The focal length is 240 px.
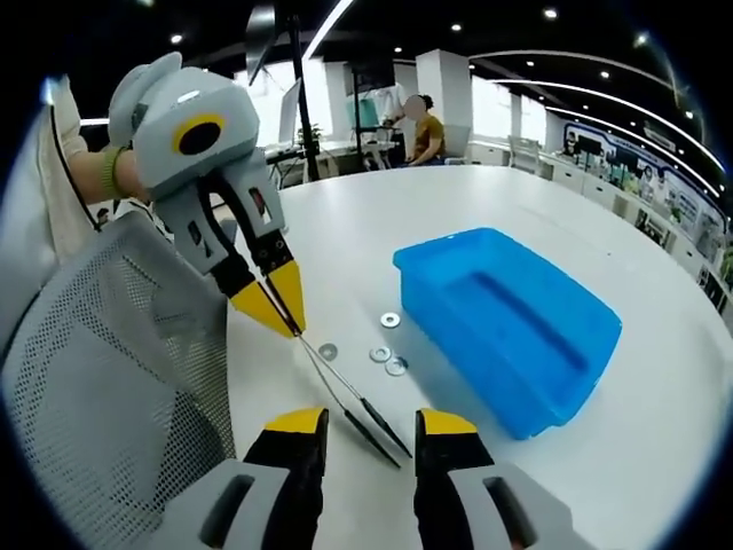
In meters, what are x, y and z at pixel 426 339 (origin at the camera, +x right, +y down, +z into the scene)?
(0.045, 0.037, 0.184)

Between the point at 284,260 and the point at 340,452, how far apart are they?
120 millimetres

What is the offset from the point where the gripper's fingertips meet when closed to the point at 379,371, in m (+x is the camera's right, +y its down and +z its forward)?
(0.003, -0.006, 0.039)

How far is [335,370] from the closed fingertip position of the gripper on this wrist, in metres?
0.051

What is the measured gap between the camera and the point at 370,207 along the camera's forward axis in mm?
421

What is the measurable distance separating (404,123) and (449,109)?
1520 mm

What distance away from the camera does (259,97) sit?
258.2 cm

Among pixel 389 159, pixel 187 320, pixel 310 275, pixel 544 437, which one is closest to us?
pixel 544 437

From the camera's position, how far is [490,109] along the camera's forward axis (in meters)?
3.375

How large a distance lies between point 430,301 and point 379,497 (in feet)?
0.425

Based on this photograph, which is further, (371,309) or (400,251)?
(371,309)

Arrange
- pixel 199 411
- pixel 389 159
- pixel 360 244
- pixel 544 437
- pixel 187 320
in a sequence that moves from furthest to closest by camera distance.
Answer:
pixel 389 159 → pixel 360 244 → pixel 187 320 → pixel 199 411 → pixel 544 437

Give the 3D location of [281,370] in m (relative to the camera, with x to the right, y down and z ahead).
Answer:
(-0.067, 0.059, 0.167)

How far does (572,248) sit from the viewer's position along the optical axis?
293 millimetres

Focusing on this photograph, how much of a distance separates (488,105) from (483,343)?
5454mm

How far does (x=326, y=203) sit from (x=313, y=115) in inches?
154.68

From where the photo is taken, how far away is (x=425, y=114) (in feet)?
5.523

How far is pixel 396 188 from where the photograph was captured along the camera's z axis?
20.64 inches

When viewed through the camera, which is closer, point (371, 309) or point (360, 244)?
point (371, 309)

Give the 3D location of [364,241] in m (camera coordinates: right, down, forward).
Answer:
(-0.007, -0.068, 0.317)

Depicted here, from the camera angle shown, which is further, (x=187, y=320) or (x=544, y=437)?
(x=187, y=320)

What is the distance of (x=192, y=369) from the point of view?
15.9 centimetres

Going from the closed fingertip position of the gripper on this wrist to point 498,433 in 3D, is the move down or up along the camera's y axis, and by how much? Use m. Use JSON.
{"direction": "down", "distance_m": 0.028}

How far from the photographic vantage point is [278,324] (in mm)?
143

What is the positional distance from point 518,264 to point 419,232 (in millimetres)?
164

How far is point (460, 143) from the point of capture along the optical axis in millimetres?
1833

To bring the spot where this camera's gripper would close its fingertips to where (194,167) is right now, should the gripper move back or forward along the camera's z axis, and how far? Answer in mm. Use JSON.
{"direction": "back", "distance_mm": 38}
